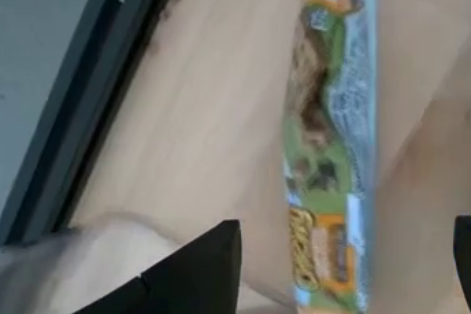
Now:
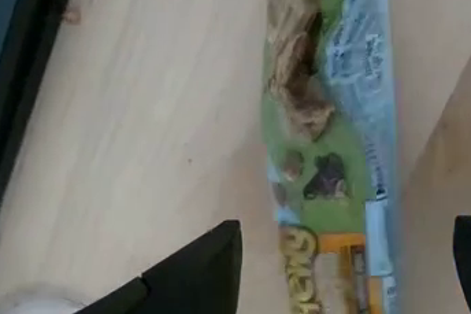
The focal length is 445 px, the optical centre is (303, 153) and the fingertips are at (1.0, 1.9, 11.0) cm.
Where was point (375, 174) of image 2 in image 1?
[357, 178]
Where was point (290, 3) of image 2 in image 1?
[308, 55]
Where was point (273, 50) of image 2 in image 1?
[294, 86]
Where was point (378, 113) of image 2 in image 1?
[362, 136]
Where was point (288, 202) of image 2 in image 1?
[296, 191]
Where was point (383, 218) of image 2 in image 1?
[359, 208]
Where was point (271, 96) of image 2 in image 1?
[290, 119]
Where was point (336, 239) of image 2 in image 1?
[327, 219]
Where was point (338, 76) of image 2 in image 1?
[337, 109]
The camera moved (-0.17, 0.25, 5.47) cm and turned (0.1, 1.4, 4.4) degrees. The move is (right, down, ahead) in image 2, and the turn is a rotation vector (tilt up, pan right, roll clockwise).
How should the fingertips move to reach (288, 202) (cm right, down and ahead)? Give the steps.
Same point in image 1: (296, 191)
Lens distortion: small
Corrected for the turn = (296, 191) rotated by (-0.1, -1.4, -4.4) degrees = (288, 193)
Parallax in y = 193 - 202 = -9 px, too small to triangulate
Estimated depth: about 11.0 cm
Right of the camera = (x - centre x) * depth / focal length = (288 - 303) * 11.0 / 445 = -0.4 cm
Down from the camera = (y - centre y) * depth / focal length = (202 - 153) * 11.0 / 445 = 1.2 cm
Offset = (right, down, depth) - fingertips = (-0.4, 1.2, 11.0) - (1.0, 1.9, 11.0) = (-1.4, -0.7, 0.0) cm
Between the fingers? yes
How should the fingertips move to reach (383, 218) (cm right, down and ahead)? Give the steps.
Same point in image 1: (359, 208)
Lens distortion: small
Corrected for the turn = (359, 208) rotated by (-0.1, -1.4, -4.4) degrees = (352, 205)
Parallax in x = 352 - 383 = -31 px
Pixels from centre = 352 - 303 = 49 px
Depth = (focal length * move right - pixels from centre * move ahead) / parallax = (445 * (-0.17) - 49 * 5.47) / (-31) = (-75.65 - 268.03) / (-31) = -343.68 / (-31) = 11.1 cm
Right of the camera = (x - centre x) * depth / focal length = (383 - 303) * 11.1 / 445 = 2.0 cm
Down from the camera = (y - centre y) * depth / focal length = (218 - 153) * 11.1 / 445 = 1.6 cm
Offset = (right, down, depth) - fingertips = (2.0, 1.6, 11.1) - (1.0, 1.9, 11.0) = (1.0, -0.3, 0.1) cm
Between the fingers? yes
